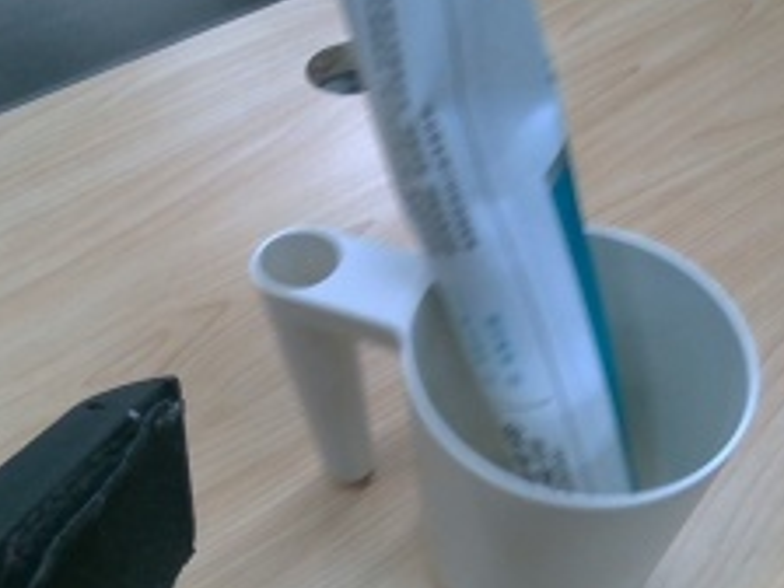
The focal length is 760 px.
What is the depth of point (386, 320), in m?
0.174
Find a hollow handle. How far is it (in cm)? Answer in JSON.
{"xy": [341, 285], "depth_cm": 18.0}
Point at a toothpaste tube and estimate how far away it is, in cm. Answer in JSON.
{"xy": [439, 1], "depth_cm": 13.0}
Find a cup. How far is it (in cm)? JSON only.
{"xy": [547, 554], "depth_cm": 16.5}
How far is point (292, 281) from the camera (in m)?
0.193
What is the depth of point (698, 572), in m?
0.235
